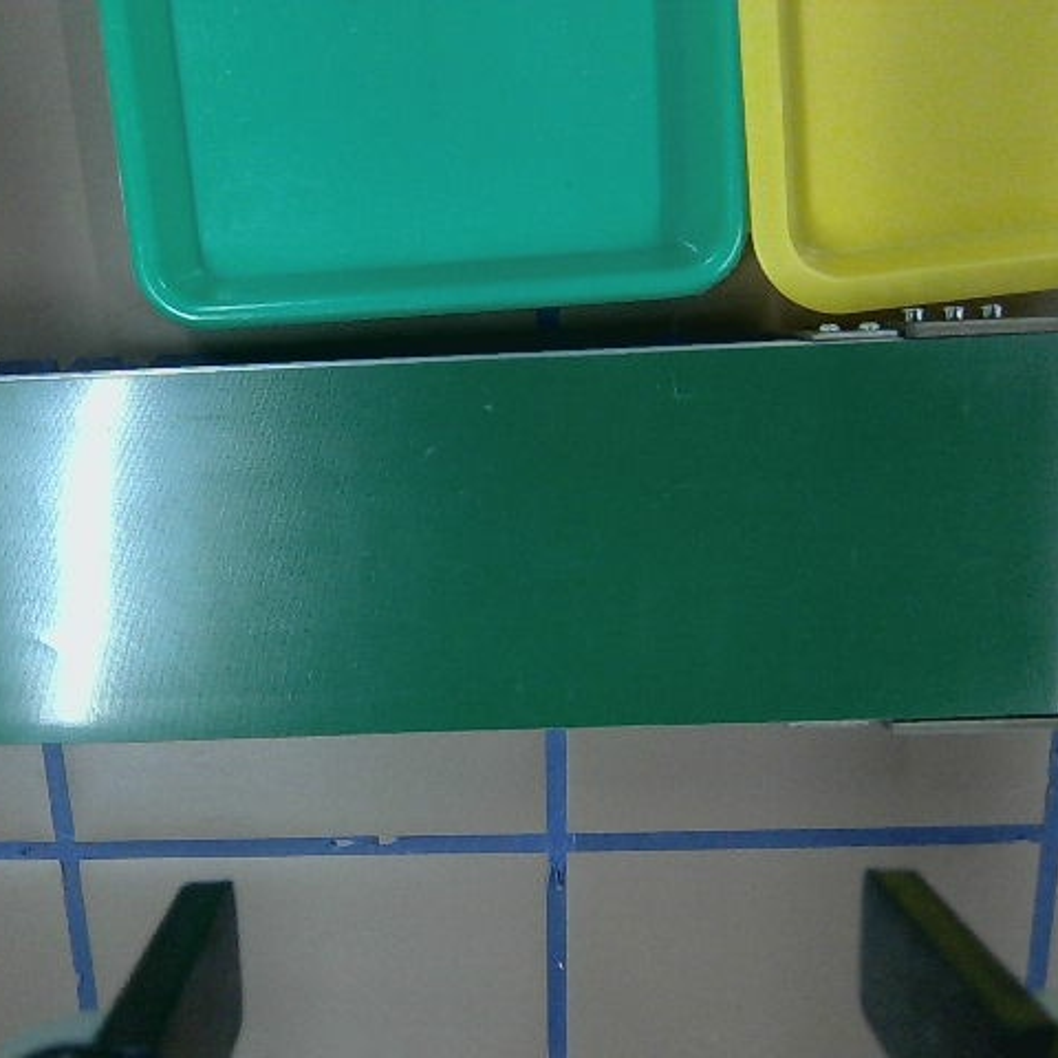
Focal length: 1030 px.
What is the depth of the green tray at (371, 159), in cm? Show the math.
Actual size ~ 25.0 cm
Edge pixels: (122, 163), (743, 163)
Apparent size = 743 - 122 = 621 px
Distance = focal length * actual size / apparent size = 1030 * 25.0 / 621 = 41.5 cm
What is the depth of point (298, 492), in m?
0.40
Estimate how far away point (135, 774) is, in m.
0.50
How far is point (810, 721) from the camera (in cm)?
41.0
